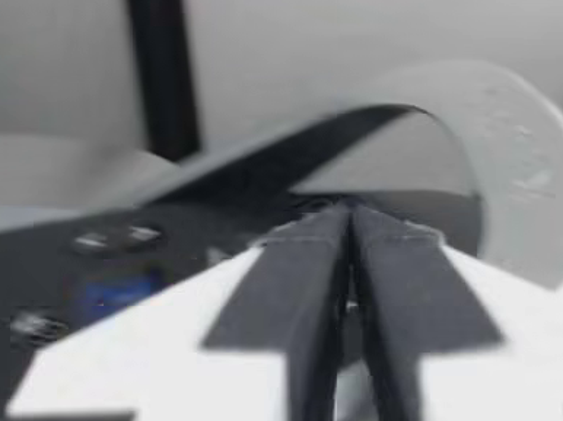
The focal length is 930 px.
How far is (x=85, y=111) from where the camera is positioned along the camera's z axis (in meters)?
0.40

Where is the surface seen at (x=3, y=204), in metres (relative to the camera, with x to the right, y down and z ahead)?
(-0.078, -0.002, 0.269)

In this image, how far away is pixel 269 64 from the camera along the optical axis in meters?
0.45

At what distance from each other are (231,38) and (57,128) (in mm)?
90

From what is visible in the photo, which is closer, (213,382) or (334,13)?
(213,382)

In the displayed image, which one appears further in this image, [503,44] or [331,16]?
[503,44]

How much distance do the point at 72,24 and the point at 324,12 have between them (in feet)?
0.46

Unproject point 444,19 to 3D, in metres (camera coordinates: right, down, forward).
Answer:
(0.095, -0.113, 0.539)

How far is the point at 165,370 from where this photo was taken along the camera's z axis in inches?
2.62

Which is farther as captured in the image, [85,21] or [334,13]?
[334,13]

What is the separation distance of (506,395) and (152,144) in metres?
0.37

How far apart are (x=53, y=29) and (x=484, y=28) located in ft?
0.98

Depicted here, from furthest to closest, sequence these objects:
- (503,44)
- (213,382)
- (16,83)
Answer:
(503,44), (16,83), (213,382)

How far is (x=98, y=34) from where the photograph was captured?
1.259 ft

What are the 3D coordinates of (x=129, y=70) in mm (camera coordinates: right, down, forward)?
(-64, -60, 401)

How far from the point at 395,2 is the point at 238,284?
0.44 m

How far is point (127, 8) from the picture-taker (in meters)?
0.38

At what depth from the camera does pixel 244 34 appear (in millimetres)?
432

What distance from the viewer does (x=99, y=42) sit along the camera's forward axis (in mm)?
386

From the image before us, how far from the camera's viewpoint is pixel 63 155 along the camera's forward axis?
11.67 inches

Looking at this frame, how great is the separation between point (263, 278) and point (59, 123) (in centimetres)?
31.8

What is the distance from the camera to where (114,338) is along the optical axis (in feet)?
0.24

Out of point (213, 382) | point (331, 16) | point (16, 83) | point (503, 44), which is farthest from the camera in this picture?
point (503, 44)
